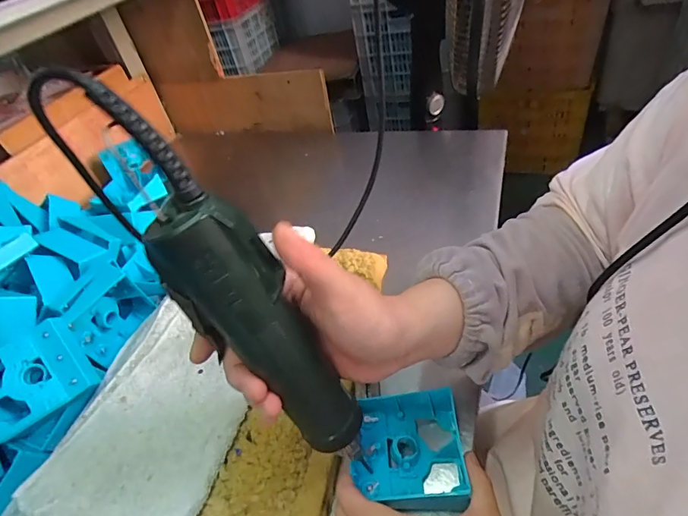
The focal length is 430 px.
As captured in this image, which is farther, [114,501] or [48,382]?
[48,382]

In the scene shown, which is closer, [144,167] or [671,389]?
[671,389]

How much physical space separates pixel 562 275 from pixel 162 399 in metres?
0.36

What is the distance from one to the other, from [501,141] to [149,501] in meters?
0.65

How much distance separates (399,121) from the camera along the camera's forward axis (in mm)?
1869

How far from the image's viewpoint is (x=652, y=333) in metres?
0.22

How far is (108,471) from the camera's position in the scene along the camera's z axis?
358 mm

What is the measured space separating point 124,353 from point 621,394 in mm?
462

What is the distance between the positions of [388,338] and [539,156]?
5.740 feet

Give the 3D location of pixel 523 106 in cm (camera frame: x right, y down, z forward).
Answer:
(67.8, -57.2, 163.1)

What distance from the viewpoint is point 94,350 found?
0.49 metres

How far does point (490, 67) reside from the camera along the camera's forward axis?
657 millimetres

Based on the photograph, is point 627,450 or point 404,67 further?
point 404,67

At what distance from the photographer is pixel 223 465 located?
361 millimetres

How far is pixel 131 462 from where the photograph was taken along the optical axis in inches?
14.28

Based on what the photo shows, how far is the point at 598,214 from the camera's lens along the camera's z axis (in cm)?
31.4

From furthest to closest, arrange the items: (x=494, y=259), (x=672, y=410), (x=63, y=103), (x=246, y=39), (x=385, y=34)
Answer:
(x=246, y=39)
(x=385, y=34)
(x=63, y=103)
(x=494, y=259)
(x=672, y=410)

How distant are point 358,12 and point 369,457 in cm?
166.9

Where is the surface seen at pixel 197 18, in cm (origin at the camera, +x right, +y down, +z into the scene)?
(-24.4, -40.0, 72.2)

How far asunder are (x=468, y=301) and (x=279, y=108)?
677 mm

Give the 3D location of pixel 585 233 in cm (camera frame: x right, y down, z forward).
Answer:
(18.4, -1.9, 32.9)

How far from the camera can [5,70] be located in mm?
820

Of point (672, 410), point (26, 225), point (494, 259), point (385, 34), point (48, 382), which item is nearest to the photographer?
point (672, 410)
